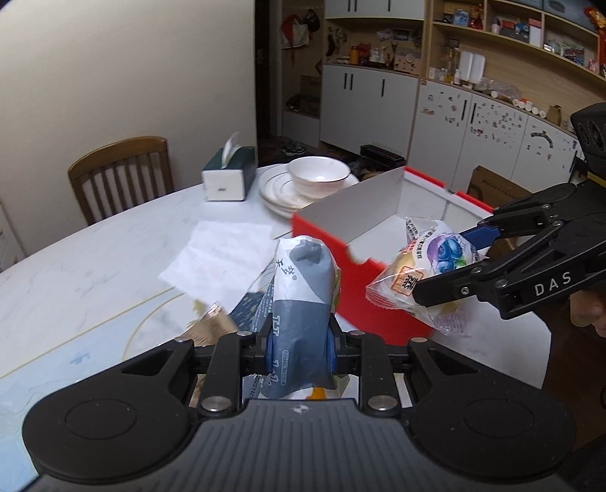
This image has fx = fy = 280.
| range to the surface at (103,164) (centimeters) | 91.2 |
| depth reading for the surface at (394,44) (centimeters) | 188.1 |
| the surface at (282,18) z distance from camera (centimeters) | 224.4 |
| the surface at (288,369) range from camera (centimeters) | 11.3 |
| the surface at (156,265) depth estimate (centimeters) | 42.5 |
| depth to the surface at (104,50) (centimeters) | 68.0 |
